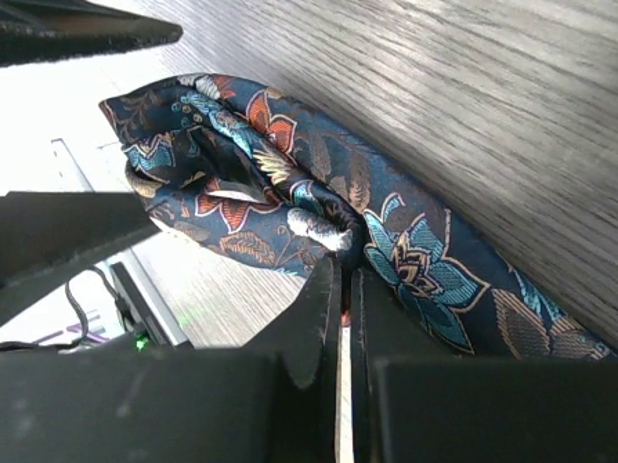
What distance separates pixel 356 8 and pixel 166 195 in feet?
0.26

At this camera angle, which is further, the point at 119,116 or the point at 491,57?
the point at 119,116

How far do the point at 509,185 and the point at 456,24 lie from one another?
0.106ft

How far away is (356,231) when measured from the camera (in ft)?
0.43

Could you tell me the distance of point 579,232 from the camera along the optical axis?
0.09 meters

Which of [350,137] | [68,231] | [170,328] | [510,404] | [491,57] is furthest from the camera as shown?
[170,328]

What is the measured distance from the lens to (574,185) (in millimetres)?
89

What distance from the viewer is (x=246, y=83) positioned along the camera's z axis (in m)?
0.16

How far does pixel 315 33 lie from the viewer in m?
0.14

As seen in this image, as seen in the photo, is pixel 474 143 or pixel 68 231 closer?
pixel 474 143

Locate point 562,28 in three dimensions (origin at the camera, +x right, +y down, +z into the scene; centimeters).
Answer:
(4.0, -3.2, 8.1)

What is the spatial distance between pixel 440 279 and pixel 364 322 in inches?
0.98

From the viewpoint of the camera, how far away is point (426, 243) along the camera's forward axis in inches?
4.55

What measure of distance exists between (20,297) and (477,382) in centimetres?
17.8

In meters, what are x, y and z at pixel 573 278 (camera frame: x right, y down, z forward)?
(0.048, 0.009, 0.095)

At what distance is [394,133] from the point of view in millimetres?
124

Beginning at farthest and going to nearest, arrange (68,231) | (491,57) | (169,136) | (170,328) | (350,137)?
(170,328) > (68,231) > (169,136) > (350,137) > (491,57)

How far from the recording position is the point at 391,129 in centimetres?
12.5

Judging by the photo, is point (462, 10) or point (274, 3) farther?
point (274, 3)

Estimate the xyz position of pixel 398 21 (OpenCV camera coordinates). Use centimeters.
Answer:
(1.9, -4.4, 11.1)

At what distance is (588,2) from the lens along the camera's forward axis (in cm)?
7.6

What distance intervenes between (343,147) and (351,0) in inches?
1.34

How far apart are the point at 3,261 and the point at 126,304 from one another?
1.108 feet
